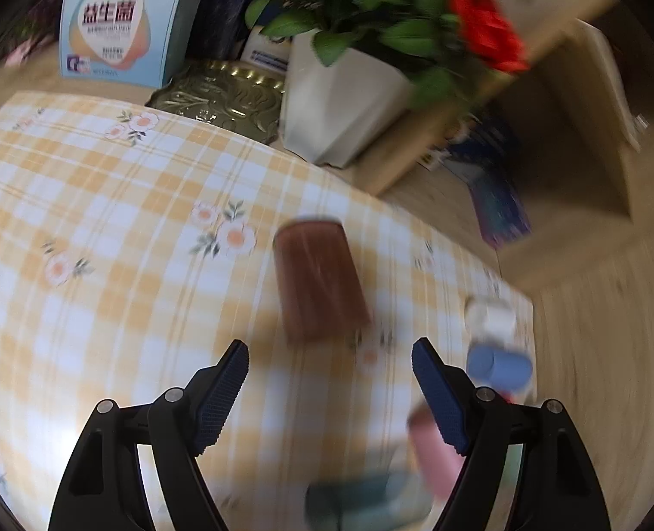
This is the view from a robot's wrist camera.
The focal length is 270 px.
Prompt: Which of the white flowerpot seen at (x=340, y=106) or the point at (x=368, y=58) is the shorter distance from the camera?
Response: the point at (x=368, y=58)

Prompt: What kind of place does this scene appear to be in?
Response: An indoor room

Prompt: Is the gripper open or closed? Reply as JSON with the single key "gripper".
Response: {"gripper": "open"}

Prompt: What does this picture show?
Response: A black two-fingered gripper is poised above a cloth-covered table holding a brown cup-like object and several other colored ones, with a potted plant and wooden furniture nearby.

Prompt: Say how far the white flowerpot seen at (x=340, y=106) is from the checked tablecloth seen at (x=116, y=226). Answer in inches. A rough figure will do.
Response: 10 inches

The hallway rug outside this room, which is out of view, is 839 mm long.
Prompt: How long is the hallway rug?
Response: 839 mm

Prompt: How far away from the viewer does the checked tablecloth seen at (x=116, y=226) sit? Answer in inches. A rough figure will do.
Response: 7 inches

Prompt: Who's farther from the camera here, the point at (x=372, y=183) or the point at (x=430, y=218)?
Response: the point at (x=430, y=218)

